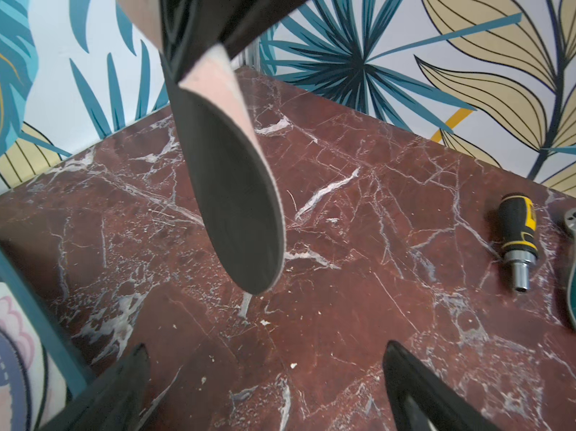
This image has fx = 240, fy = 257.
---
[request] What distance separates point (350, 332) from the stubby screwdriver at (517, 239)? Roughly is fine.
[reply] roughly 20cm
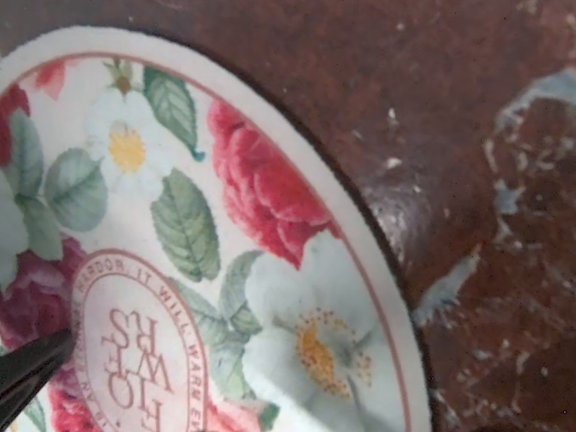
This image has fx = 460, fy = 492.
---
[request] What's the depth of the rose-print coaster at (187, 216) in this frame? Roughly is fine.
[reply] It's about 12cm away.
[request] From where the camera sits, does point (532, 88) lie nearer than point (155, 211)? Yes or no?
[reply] Yes
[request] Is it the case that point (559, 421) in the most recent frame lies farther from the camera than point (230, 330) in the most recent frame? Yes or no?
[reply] No
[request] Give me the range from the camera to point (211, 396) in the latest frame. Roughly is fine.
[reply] Maybe 13cm.
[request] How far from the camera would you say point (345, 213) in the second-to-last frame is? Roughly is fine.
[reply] Point (345, 213) in the second-to-last frame sits about 31cm away.
